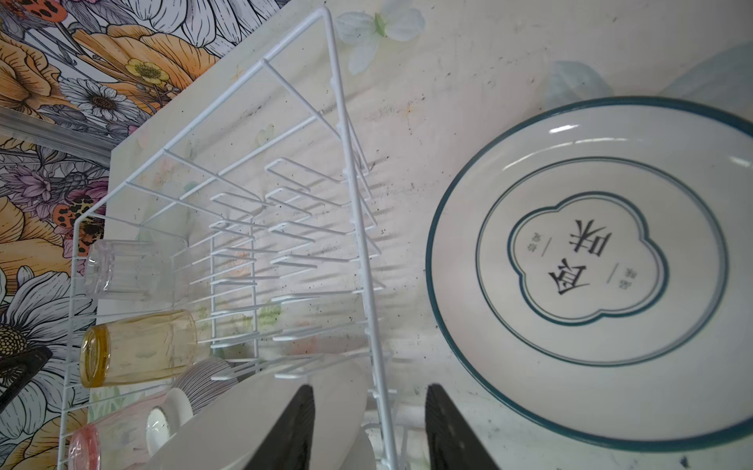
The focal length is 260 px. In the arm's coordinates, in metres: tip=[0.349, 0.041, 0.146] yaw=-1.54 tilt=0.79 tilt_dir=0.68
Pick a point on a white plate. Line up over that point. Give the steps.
White plate: at (589, 253)
Spot straight below the gripper: (444, 344)
Error right in the image ~ 0.086 m
Error up in the image ~ 0.055 m
Image right, in the arm's axes = (cos(yaw), sin(yaw)) = (cos(-1.54), sin(-1.54)) = (0.031, -1.000)
Image up, in the arm's axes = (-sin(yaw), cos(yaw)) = (1.000, 0.031)
Move = error right * image right + error up * image up = 0.086 * (0.031, -1.000) + 0.055 * (1.000, 0.031) = (0.058, -0.084) m
New position = tip + move = (0.349, 0.041) + (0.058, -0.084) = (0.407, -0.043) m
Distance to move = sqrt(0.058**2 + (-0.084)**2) = 0.102 m
Lined up already (within 0.02 m)? 0.102 >= 0.02, so no
